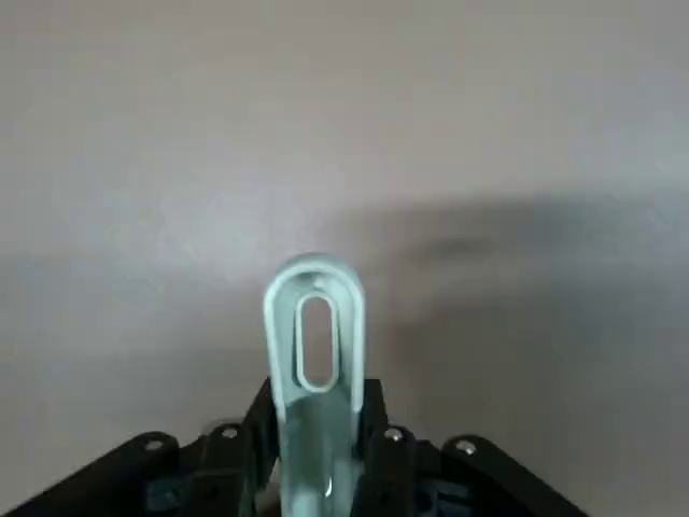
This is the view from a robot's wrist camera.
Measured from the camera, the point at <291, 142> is 9.3 inches away.
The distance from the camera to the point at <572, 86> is 8.9 inches.
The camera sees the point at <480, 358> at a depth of 9.4 inches.
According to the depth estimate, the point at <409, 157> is 9.2 inches from the camera.
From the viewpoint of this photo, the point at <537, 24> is 8.9 inches away.
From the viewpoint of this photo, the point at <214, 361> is 9.7 inches away.
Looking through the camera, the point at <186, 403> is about 9.8 inches away.
